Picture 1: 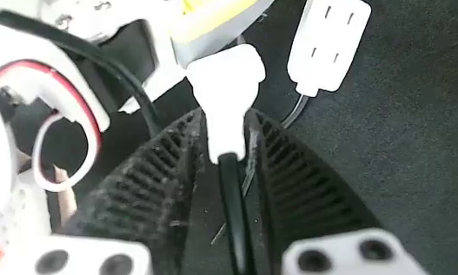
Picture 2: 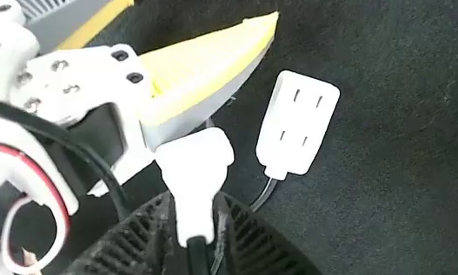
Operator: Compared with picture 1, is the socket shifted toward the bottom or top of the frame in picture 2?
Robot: bottom
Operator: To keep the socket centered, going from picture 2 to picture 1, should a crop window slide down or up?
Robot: up
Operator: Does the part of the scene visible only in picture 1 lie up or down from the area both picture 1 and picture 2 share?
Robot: down
